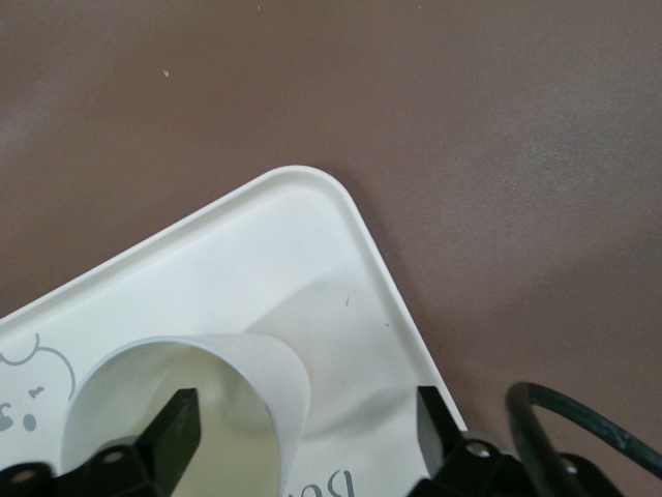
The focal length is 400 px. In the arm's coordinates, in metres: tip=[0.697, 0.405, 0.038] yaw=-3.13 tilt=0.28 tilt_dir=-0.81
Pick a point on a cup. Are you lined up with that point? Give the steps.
Cup: at (249, 378)
Going straight down, the gripper lands at: (307, 395)
Error right in the image: about -0.008 m
Error up in the image: about 0.016 m
Image right, in the arm's axes = (cos(yaw), sin(yaw)) = (cos(-3.13), sin(-3.13)) = (-1.000, -0.012)
Image up, in the arm's axes = (-sin(yaw), cos(yaw)) = (0.012, -1.000)
Move = error right * image right + error up * image up = -0.008 * (-1.000, -0.012) + 0.016 * (0.012, -1.000) = (0.008, -0.016) m
Goal = tip + move = (0.697, 0.405) + (0.008, -0.016) = (0.705, 0.389) m
Length of the move = sqrt(0.008^2 + (-0.016)^2) = 0.018 m
Lined up (within 0.02 m)? 0.018 < 0.02, so yes
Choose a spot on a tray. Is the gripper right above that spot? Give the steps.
Tray: at (279, 259)
Going straight down, the gripper lands at: (307, 395)
Error right in the image: about -0.023 m
Error up in the image: about 0.058 m
Image right, in the arm's axes = (cos(yaw), sin(yaw)) = (cos(-3.13), sin(-3.13)) = (-1.000, -0.012)
Image up, in the arm's axes = (-sin(yaw), cos(yaw)) = (0.012, -1.000)
Move = error right * image right + error up * image up = -0.023 * (-1.000, -0.012) + 0.058 * (0.012, -1.000) = (0.024, -0.058) m
Goal = tip + move = (0.697, 0.405) + (0.024, -0.058) = (0.721, 0.347) m
Length of the move = sqrt(0.024^2 + (-0.058)^2) = 0.063 m
Lined up (within 0.02 m)? 0.063 >= 0.02, so no
